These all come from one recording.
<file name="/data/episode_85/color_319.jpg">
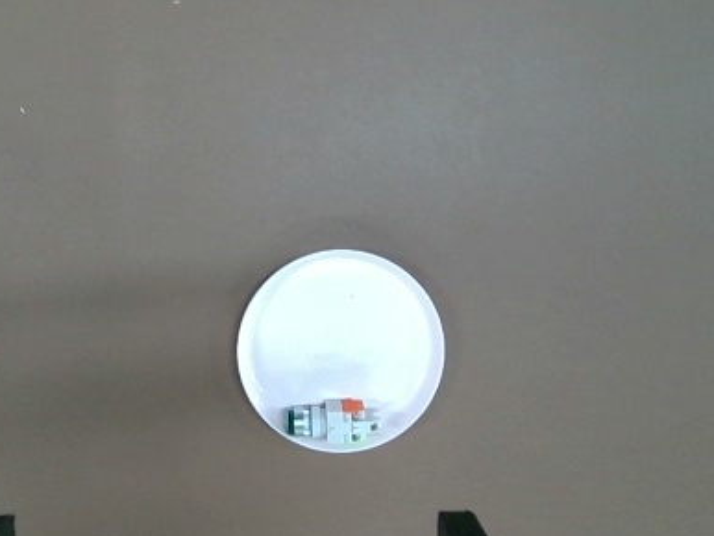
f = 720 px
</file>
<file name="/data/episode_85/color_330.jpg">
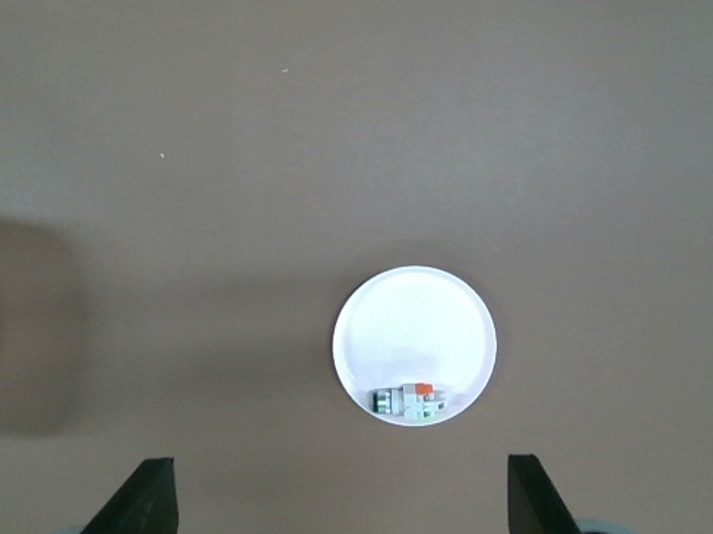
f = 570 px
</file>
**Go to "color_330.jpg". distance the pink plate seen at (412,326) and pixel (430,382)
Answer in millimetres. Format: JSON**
{"value_mm": 70}

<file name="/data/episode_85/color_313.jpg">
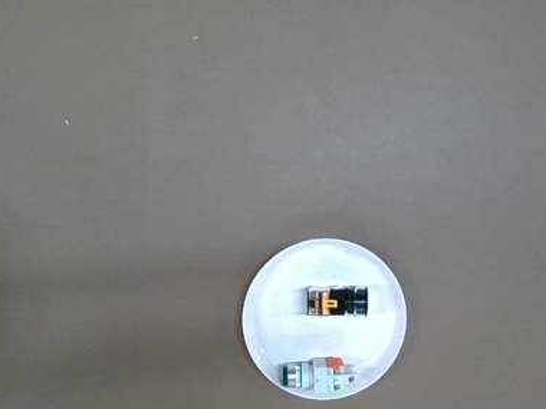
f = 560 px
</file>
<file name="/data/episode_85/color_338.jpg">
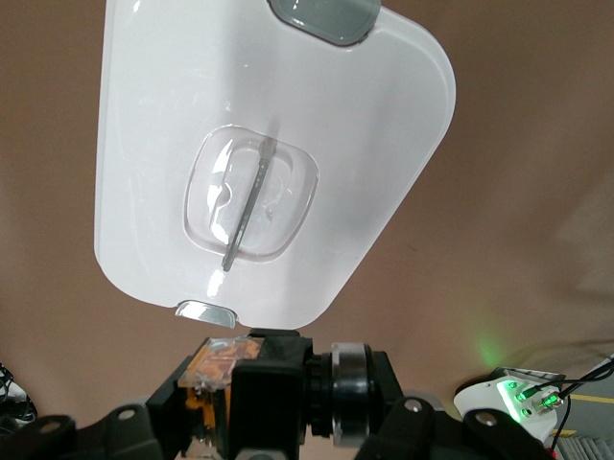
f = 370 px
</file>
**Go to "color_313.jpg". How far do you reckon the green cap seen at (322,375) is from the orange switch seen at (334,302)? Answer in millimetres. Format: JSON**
{"value_mm": 87}

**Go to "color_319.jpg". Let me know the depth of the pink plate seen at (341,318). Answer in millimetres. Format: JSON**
{"value_mm": 650}

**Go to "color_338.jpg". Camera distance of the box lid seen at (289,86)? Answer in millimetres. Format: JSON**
{"value_mm": 245}

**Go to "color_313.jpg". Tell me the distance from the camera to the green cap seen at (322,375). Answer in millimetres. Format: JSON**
{"value_mm": 604}

